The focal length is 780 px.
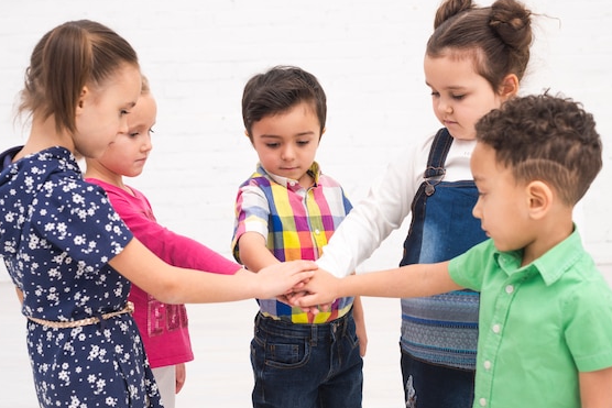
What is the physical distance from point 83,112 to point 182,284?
33 cm

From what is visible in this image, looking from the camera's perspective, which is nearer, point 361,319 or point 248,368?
point 361,319

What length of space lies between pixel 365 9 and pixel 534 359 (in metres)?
3.35

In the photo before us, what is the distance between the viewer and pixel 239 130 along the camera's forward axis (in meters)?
4.29

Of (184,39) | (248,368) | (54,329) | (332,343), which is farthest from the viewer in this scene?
(184,39)

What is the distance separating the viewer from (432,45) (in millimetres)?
1517

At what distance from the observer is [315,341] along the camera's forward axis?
1.62m

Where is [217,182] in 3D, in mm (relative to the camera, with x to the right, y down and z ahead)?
(-489, -122, 4323)

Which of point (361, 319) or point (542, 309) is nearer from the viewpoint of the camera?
point (542, 309)

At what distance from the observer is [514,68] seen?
151 centimetres

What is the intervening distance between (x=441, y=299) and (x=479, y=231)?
0.50 feet

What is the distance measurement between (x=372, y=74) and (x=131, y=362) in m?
3.13

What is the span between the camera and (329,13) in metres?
4.21

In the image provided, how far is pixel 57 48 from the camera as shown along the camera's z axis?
1.26m

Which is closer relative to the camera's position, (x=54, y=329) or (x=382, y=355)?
(x=54, y=329)

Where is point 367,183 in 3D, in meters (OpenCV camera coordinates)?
(0.34, -0.12, 4.34)

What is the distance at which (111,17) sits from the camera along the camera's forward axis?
4215 millimetres

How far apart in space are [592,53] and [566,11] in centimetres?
28

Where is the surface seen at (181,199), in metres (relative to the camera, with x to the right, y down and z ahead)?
(-0.69, -0.02, 4.32)

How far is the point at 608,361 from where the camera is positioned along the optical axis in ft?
3.43

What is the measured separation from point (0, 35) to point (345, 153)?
1.98 metres

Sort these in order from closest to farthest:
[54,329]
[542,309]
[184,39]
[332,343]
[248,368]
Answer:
[542,309] → [54,329] → [332,343] → [248,368] → [184,39]

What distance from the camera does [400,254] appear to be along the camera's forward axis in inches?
175
